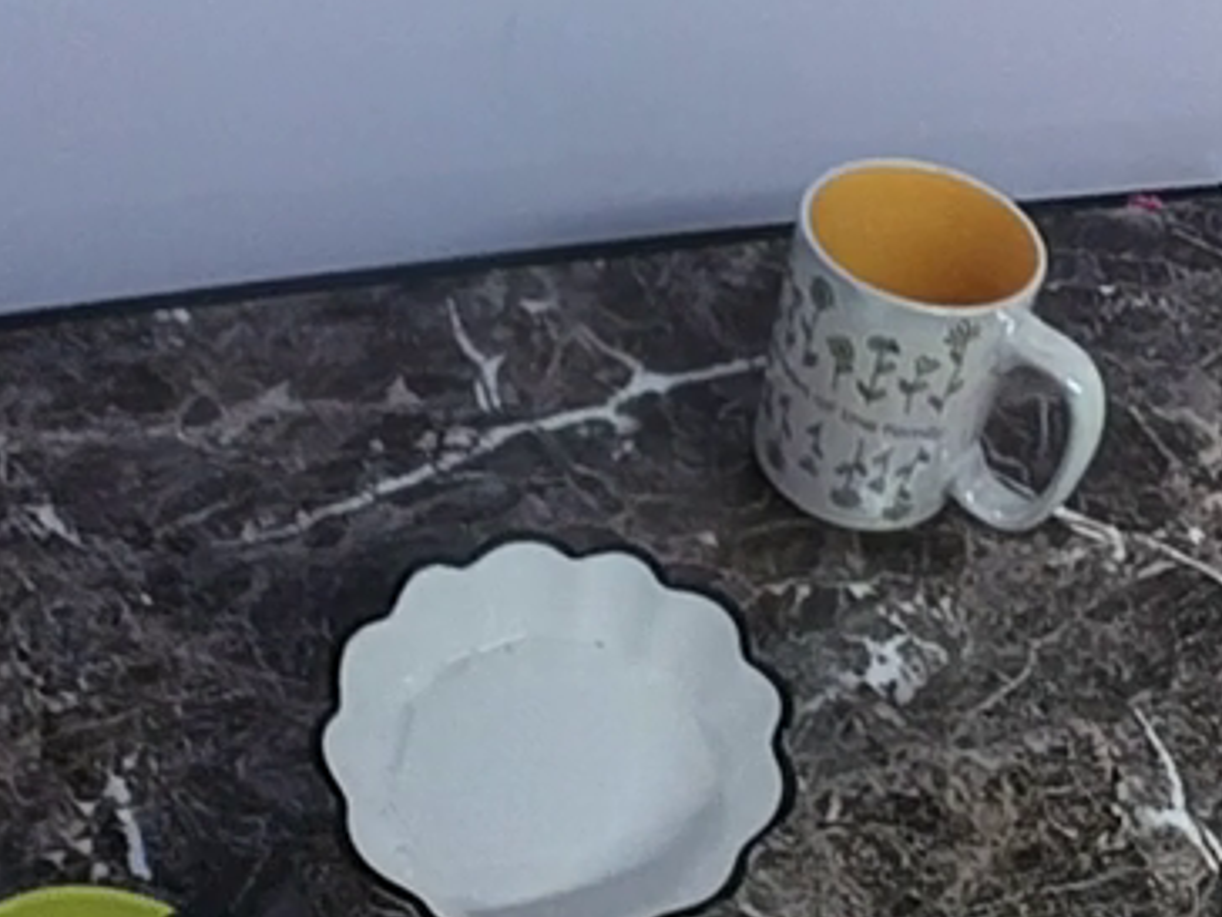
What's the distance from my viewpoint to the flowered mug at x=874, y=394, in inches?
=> Approximately 15.3 in
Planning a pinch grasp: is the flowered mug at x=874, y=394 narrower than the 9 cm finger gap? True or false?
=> False
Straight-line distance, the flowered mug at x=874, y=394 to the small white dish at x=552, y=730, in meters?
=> Approximately 0.154 m
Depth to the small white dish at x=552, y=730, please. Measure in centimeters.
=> Approximately 35.0 cm
